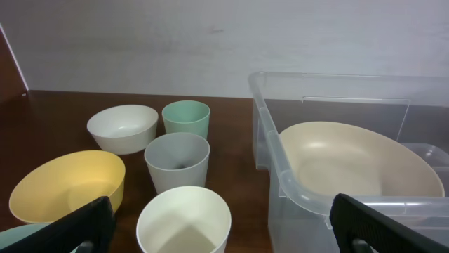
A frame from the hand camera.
Looking at the beige bowl at (346, 161) and the white cup at (184, 218), the one lying closer to the gripper's fingertips is the white cup.
The container at (395, 105) lies, in relation to the white bowl at (122, 126), on the right side of it in the image.
Judged by distance to the camera, the white cup at (184, 218) versus the container at (395, 105) is closer.
